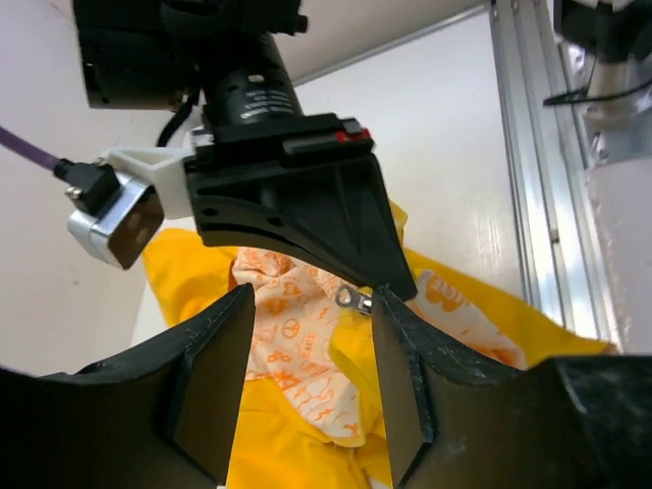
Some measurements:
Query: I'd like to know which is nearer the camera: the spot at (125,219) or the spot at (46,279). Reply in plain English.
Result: Of the spot at (125,219) and the spot at (46,279), the camera is closer to the spot at (125,219).
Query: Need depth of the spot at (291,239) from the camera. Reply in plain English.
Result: The scene depth at the spot at (291,239) is 21.4 cm.
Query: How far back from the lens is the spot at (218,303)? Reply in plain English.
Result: As far as I can tell, the spot at (218,303) is 12.5 cm from the camera.
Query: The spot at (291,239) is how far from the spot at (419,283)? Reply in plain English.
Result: A straight line from the spot at (419,283) to the spot at (291,239) would be 7.2 cm long.
